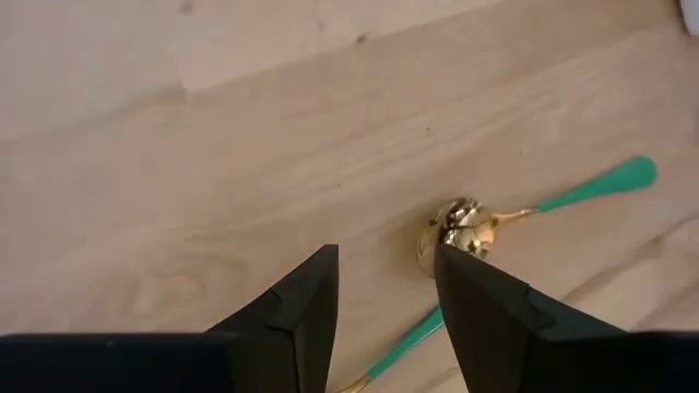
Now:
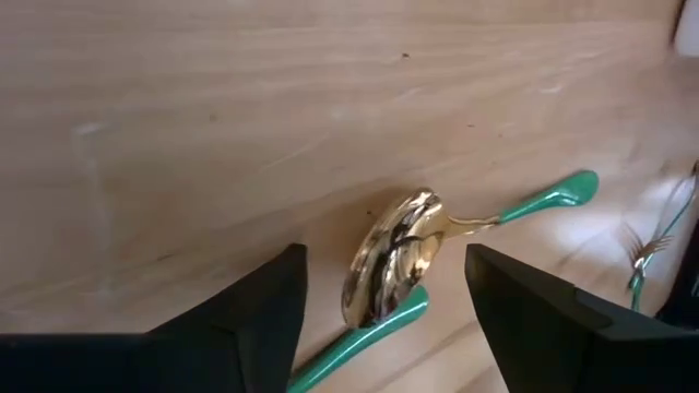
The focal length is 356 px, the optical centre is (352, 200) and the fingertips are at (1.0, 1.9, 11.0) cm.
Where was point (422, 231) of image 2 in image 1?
[471, 222]
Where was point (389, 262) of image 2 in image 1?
[446, 241]
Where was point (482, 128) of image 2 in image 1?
[500, 153]
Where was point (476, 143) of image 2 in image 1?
[496, 164]
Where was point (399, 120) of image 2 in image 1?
[434, 163]
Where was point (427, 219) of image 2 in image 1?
[473, 215]
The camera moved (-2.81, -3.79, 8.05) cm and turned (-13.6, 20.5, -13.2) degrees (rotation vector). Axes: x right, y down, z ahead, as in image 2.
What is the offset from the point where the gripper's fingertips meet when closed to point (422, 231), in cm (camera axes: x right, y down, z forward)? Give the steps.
Match in image 1: (471, 222)
Lens distortion: small
With the camera's turn undone = (471, 222) rotated by (13.6, -20.5, 13.2) degrees = (342, 149)
Shift in y = 149 − 231 = -82 px
Pixels from centre = 149 − 200 = -51 px
Depth = (focal length × move down − pixels from centre × move ahead) ÷ shift = (356 × (-3.79) − (-51) × 8.05) ÷ (-82) = (-1349.24 − (-410.55)) ÷ (-82) = -938.69 ÷ (-82) = 11.4 cm
Right of the camera = (x − centre x) × depth ÷ focal length = (422 − 352) × 11.4 ÷ 356 = 2.2 cm
Down from the camera = (y − centre y) × depth ÷ focal length = (231 − 200) × 11.4 ÷ 356 = 1.0 cm
Offset = (right, down, depth) − fingertips = (2.2, 1.0, 11.4) − (1.0, 1.9, 11.0) = (1.2, -0.9, 0.4) cm
If I closed now, would that point be between the fingertips? maybe
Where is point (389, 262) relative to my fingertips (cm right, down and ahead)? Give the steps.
Match in image 1: (446, 241)
Lens distortion: small
With the camera's turn undone = (446, 241) rotated by (13.6, -20.5, 13.2) degrees = (315, 161)
Shift in y = 161 − 262 = -101 px
Pixels from centre = 161 − 200 = -39 px
Depth = (focal length × move down − pixels from centre × move ahead) ÷ shift = (356 × (-3.79) − (-39) × 8.05) ÷ (-101) = (-1349.24 − (-313.95)) ÷ (-101) = -1035.29 ÷ (-101) = 10.3 cm
Right of the camera = (x − centre x) × depth ÷ focal length = (389 − 352) × 10.3 ÷ 356 = 1.1 cm
Down from the camera = (y − centre y) × depth ÷ focal length = (262 − 200) × 10.3 ÷ 356 = 1.8 cm
Offset = (right, down, depth) − fingertips = (1.1, 1.8, 10.3) − (1.0, 1.9, 11.0) = (0.1, -0.1, -0.7) cm
If I closed now, would that point be between the fingertips? yes
